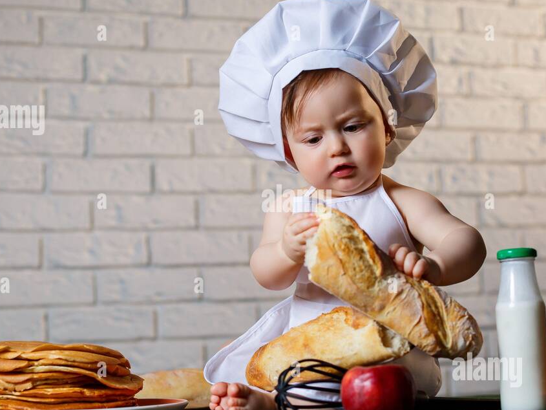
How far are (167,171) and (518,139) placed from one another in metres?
1.17

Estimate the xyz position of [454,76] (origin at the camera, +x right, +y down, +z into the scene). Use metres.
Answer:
(0.60, -0.42, 2.38)

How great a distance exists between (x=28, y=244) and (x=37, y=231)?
43mm

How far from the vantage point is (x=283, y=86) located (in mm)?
1182

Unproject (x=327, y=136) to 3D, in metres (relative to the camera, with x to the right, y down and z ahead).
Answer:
(0.08, -0.11, 1.13)

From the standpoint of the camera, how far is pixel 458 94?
238 centimetres

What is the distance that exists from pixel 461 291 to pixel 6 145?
1429mm

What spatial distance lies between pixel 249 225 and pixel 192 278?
0.23 metres

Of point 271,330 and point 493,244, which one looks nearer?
point 271,330

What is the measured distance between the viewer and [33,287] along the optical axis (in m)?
2.06

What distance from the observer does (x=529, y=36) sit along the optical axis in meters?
2.48

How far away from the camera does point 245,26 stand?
2255 mm

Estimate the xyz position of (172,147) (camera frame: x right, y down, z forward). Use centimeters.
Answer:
(-30, -17, 216)

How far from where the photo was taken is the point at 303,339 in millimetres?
930

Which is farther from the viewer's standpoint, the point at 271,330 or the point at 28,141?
the point at 28,141

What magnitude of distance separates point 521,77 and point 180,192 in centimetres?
122

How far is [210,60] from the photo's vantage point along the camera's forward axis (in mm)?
2209

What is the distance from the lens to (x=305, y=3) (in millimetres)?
1208

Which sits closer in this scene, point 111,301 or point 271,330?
point 271,330

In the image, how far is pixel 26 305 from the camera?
205 cm

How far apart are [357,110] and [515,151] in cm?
145
